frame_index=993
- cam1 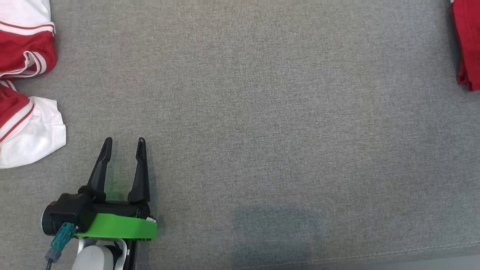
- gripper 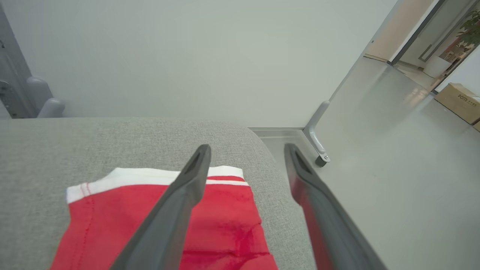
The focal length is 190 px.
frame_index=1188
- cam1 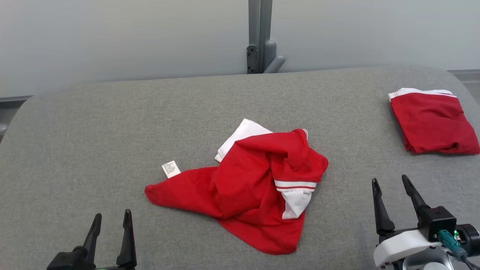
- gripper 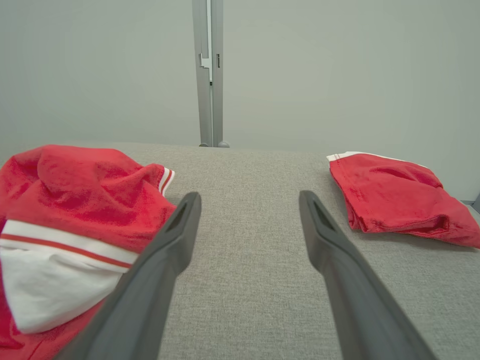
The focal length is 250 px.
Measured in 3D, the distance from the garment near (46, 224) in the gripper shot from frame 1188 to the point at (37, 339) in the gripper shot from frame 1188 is 7.6cm.
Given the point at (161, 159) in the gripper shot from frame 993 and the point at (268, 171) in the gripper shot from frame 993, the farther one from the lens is the point at (268, 171) in the gripper shot from frame 993.
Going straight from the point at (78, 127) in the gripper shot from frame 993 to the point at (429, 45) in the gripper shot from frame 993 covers 514.8cm.
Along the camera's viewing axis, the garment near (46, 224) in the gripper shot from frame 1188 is 16.0cm out.
